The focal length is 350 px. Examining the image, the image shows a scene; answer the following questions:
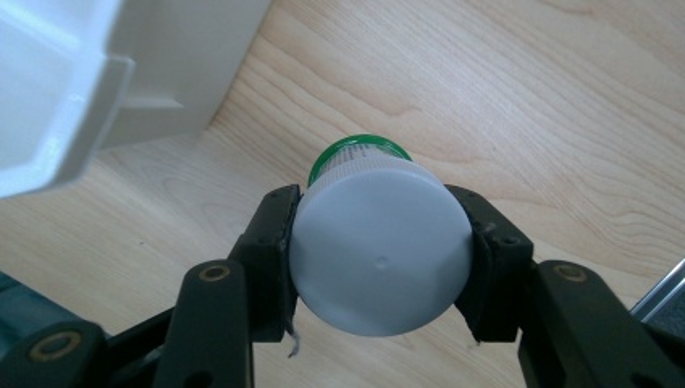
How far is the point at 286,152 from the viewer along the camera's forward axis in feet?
0.71

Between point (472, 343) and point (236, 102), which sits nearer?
point (236, 102)

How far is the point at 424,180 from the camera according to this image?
76 mm

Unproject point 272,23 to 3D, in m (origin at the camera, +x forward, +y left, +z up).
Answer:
(0.199, 0.040, 0.097)

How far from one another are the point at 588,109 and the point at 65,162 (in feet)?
0.81

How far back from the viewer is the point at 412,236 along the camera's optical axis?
7.8 cm

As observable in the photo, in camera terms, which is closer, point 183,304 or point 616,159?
point 183,304

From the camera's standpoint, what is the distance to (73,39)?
205mm

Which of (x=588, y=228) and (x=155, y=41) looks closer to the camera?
(x=155, y=41)

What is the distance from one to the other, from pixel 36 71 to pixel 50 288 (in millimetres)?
148

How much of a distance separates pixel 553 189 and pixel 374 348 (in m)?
0.16

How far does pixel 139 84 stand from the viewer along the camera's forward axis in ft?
0.39

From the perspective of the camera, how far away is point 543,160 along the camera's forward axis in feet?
0.69

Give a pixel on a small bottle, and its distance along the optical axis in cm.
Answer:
[380, 256], 7.9 cm

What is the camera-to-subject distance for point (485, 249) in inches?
2.95

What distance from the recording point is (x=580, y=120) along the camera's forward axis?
0.20m

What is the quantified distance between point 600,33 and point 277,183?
20.3 centimetres

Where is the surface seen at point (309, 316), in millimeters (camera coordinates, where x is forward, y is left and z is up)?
(242, 22, -84)
